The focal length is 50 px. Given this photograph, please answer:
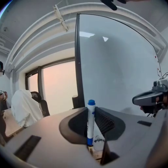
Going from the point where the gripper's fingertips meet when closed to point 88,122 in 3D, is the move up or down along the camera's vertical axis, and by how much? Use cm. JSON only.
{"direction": "down", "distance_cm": 3.9}

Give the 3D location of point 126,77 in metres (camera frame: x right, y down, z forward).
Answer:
(0.191, -0.030, 0.174)

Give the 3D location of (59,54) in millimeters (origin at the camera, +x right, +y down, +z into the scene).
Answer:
(-459, -546, 806)

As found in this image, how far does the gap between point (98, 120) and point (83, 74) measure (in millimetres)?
140

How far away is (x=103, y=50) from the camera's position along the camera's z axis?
17.0cm

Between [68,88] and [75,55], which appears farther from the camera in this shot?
[68,88]

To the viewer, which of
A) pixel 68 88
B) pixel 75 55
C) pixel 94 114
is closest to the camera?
pixel 94 114

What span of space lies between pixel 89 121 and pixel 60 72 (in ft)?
3.86

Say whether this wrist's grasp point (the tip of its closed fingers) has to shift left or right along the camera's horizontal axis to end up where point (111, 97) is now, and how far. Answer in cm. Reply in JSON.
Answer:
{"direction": "right", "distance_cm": 8.7}

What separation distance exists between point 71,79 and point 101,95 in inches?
36.84

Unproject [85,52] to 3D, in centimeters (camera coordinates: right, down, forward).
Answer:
(0.5, -11.9, 16.9)

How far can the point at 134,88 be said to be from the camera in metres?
0.18

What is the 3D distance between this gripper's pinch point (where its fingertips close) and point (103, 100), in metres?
0.08

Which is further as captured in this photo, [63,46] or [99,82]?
[63,46]

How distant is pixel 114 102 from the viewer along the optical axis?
0.568ft

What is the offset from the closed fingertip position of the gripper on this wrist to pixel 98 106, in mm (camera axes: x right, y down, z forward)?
(32, 32, 62)

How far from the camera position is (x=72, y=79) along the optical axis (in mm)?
1038

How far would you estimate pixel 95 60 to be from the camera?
6.68 inches

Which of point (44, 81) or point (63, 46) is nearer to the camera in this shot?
point (63, 46)

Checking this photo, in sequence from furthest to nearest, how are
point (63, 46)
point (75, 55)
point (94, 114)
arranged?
point (63, 46) → point (75, 55) → point (94, 114)

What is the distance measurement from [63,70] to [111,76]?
3.616ft

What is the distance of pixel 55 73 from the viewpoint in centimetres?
109.6

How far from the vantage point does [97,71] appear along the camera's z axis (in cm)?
17.1

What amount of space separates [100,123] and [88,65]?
0.17 metres

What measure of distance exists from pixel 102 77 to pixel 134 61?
22.5cm

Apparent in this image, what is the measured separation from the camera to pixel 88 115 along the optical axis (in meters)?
0.10

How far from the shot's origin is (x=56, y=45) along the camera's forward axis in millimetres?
728
